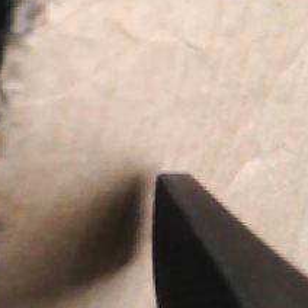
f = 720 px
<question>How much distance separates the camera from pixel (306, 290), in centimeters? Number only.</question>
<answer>8.9</answer>
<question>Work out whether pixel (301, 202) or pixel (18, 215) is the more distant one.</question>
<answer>pixel (301, 202)</answer>
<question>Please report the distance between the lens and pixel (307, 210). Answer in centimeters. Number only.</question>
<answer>18.4</answer>
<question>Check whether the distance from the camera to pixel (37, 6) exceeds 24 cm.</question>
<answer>no</answer>
